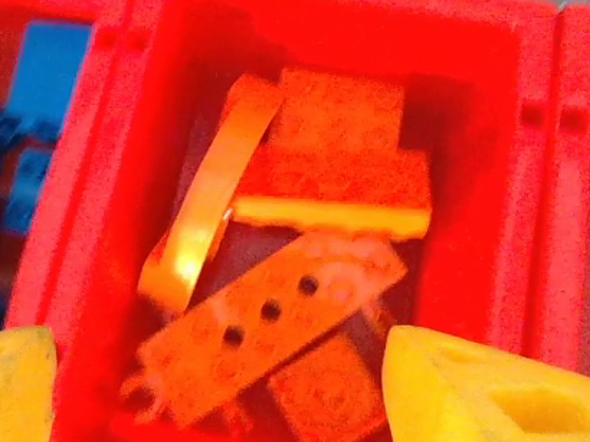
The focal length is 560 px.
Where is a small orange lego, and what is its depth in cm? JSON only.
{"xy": [325, 395], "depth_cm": 19.3}
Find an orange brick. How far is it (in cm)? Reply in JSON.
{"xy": [333, 111], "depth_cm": 21.2}
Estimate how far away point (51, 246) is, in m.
0.15
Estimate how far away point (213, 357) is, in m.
0.20
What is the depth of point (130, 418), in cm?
19.9
